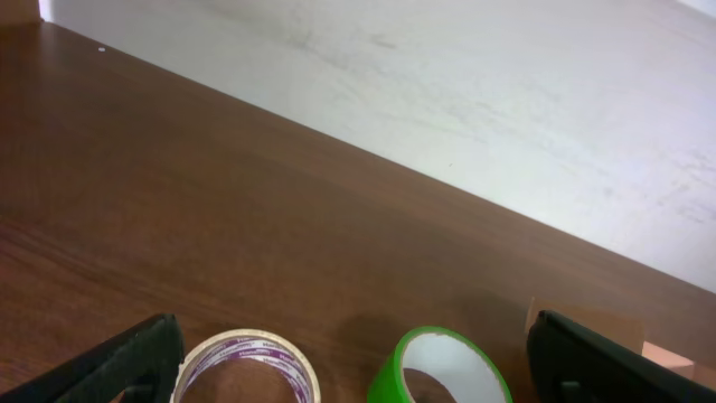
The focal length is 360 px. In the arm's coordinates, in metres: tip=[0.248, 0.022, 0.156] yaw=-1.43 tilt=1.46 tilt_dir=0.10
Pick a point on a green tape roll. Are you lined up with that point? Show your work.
Green tape roll: pixel (433, 352)
Where the gripper would land if lowered vertically: below the picture
Error right in the picture ≈ 0.116 m
Error up in the picture ≈ 0.114 m
Picture right, in the arm's axes = (cos(yaw), sin(yaw)) = (cos(-1.43), sin(-1.43)) = (0.140, -0.990)
Picture up, in the arm's axes = (-sin(yaw), cos(yaw)) = (0.990, 0.140)
Move = error right · picture right + error up · picture up = 0.116 · (0.140, -0.990) + 0.114 · (0.990, 0.140) = (0.129, -0.099) m
Goal = tip + move = (0.248, 0.022) + (0.129, -0.099) = (0.377, -0.077) m
Length of the move = √(0.129² + (-0.099)²) = 0.163 m
Lined up (within 0.02 m)? 0.163 ≥ 0.02, so no
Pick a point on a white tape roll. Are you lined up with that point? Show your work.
White tape roll: pixel (235, 345)
Where the gripper would land if lowered vertically: below the picture
Error right in the picture ≈ -0.030 m
Error up in the picture ≈ 0.091 m
Picture right, in the arm's axes = (cos(yaw), sin(yaw)) = (cos(-1.43), sin(-1.43)) = (0.140, -0.990)
Picture up, in the arm's axes = (-sin(yaw), cos(yaw)) = (0.990, 0.140)
Move = error right · picture right + error up · picture up = -0.030 · (0.140, -0.990) + 0.091 · (0.990, 0.140) = (0.086, 0.042) m
Goal = tip + move = (0.248, 0.022) + (0.086, 0.042) = (0.334, 0.064) m
Length of the move = √(0.086² + 0.042²) = 0.096 m
Lined up (within 0.02 m)? 0.096 ≥ 0.02, so no
